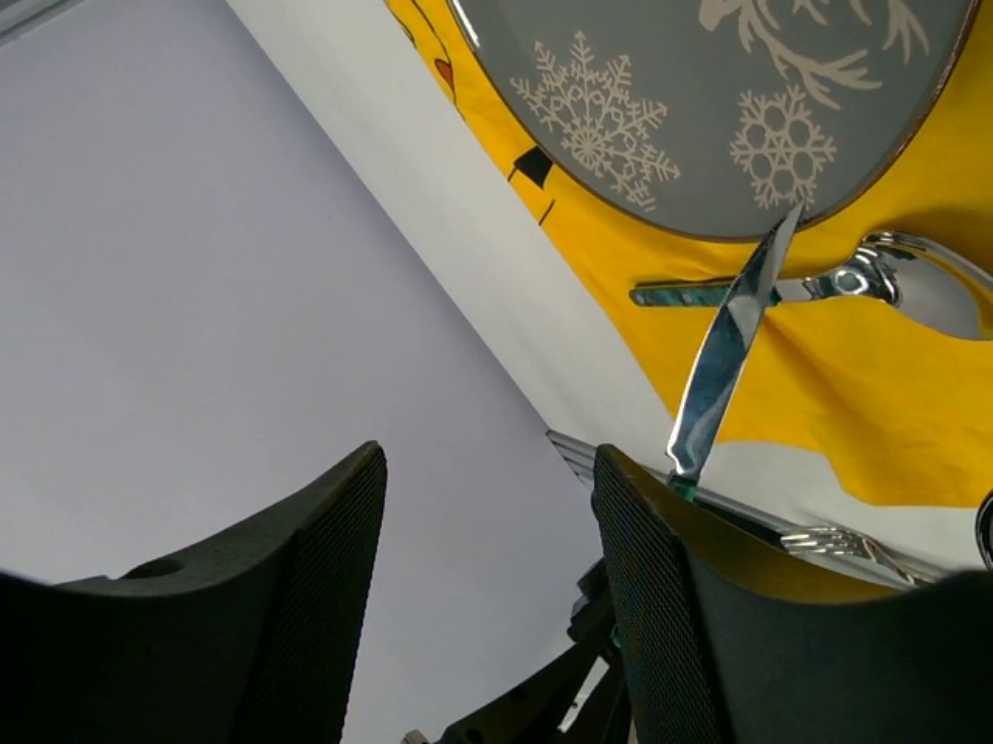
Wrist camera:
Prompt: If the yellow cloth located at (846, 380) gets towed away from the middle of the image, which side goes first, right or left?
A: left B: right
Response: B

Prompt: Which side of the frame, right or left, is free of the grey deer-print plate located at (705, 115)?
A: right B: left
Response: B

